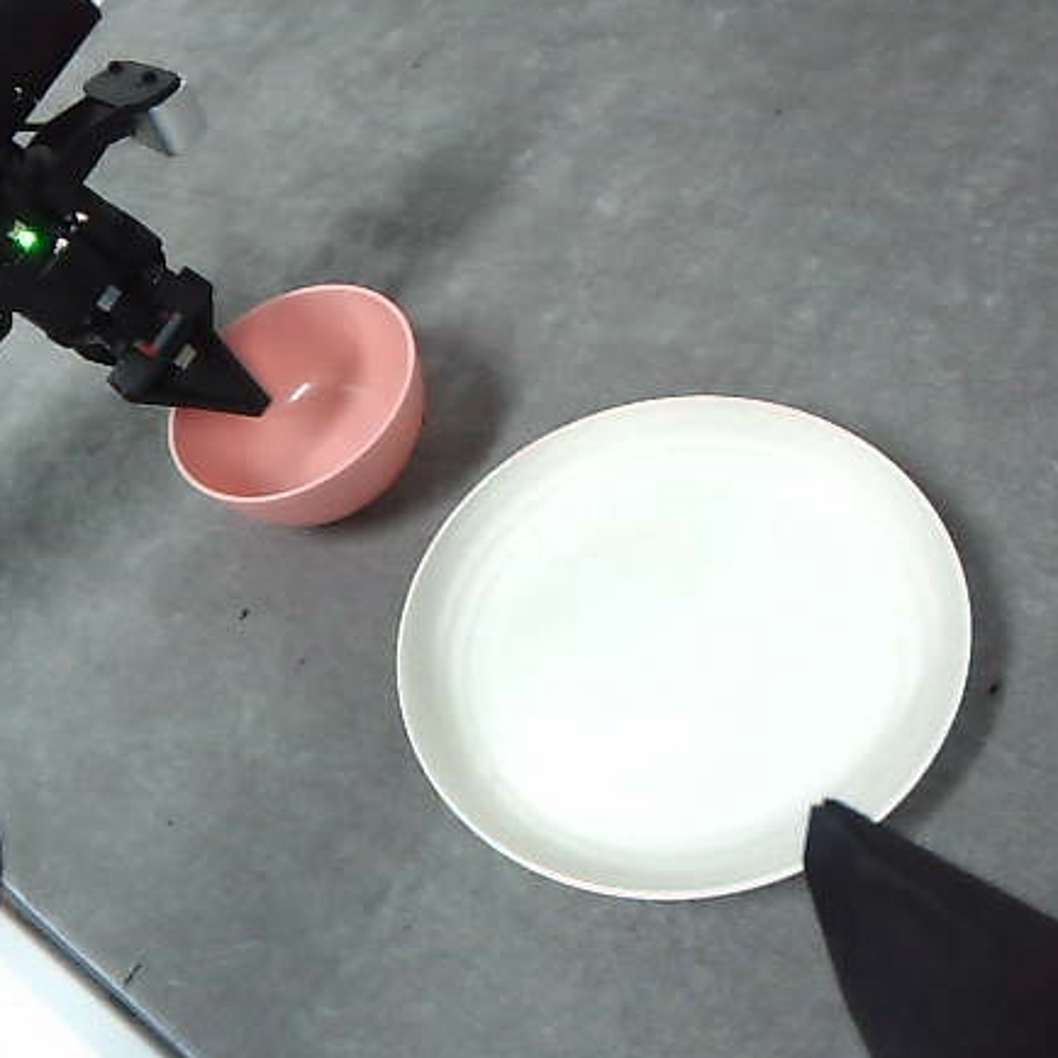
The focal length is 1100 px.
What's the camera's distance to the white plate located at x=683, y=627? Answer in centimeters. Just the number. 41.4
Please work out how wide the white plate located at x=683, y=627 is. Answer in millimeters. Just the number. 201
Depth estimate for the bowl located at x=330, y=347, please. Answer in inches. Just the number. 20.8
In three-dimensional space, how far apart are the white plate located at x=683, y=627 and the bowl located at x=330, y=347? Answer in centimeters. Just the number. 22.2
